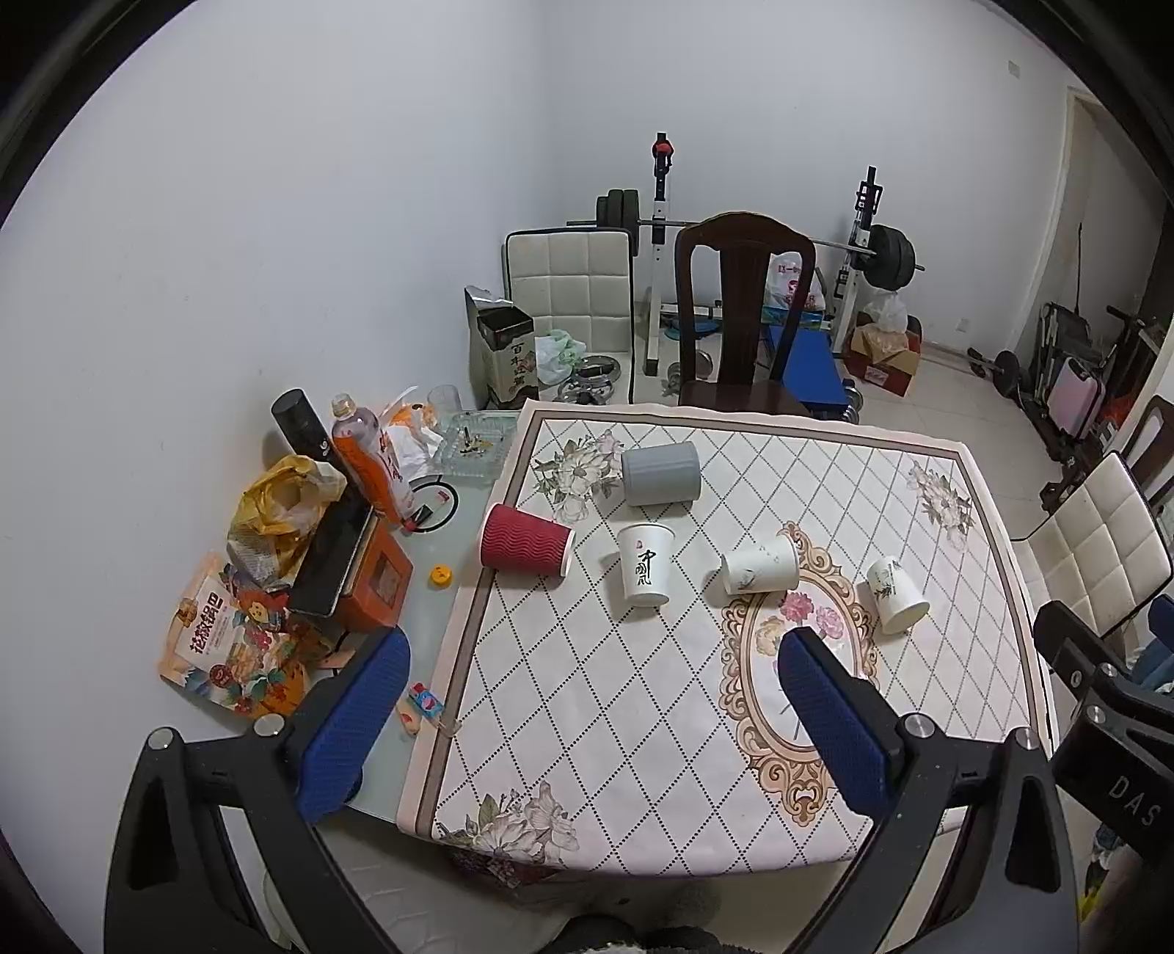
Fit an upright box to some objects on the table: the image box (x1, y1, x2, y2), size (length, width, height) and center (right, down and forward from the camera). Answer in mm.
1. white paper cup: [866, 556, 930, 636], [98, 65, 70], [401, 158, 485] mm
2. white paper cup: [721, 534, 799, 595], [93, 58, 69], [214, 121, 534] mm
3. white paper cup: [617, 522, 675, 606], [91, 64, 66], [74, 117, 552] mm
4. red paper cup: [480, 503, 574, 577], [110, 65, 84], [-72, 92, 575] mm
5. gray cup: [621, 442, 701, 506], [103, 57, 83], [104, 8, 636] mm

